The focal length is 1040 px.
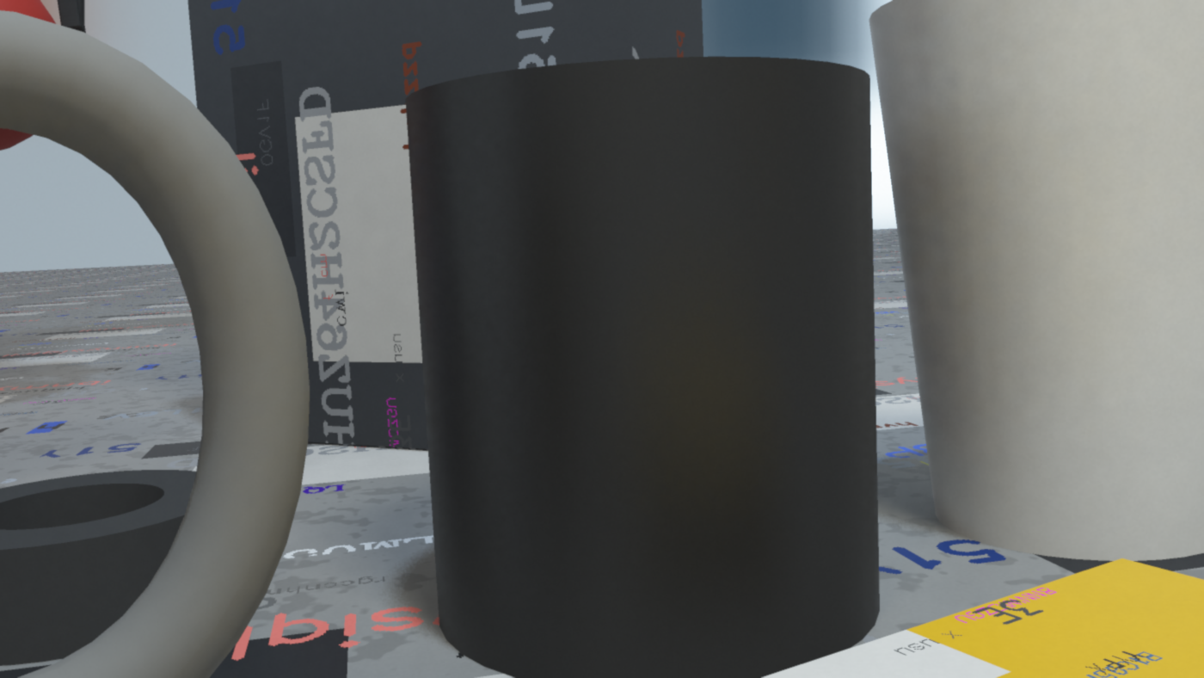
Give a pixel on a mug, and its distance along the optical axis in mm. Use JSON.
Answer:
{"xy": [649, 364], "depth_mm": 141}

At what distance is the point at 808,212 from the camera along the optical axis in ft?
0.481

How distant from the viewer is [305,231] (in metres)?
0.329

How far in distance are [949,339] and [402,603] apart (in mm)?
115

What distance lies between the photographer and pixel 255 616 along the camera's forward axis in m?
0.184

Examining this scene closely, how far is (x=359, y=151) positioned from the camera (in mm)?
316

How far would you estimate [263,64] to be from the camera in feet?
1.078

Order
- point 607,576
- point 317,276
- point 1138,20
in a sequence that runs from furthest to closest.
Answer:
point 317,276 → point 1138,20 → point 607,576

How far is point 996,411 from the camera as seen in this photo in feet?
0.647

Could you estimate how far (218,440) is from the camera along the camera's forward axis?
0.320ft

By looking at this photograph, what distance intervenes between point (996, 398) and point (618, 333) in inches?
3.61

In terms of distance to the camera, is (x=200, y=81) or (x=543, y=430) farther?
(x=200, y=81)

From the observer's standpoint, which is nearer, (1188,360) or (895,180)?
(1188,360)

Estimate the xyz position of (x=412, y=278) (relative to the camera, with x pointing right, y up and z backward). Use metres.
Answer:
(-0.057, 0.018, -0.313)

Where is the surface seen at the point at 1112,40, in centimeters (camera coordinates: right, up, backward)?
(8.5, 4.9, -17.3)

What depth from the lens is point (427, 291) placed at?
0.530 feet

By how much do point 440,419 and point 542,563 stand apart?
0.094 feet

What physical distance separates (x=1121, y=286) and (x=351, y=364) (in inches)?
8.81
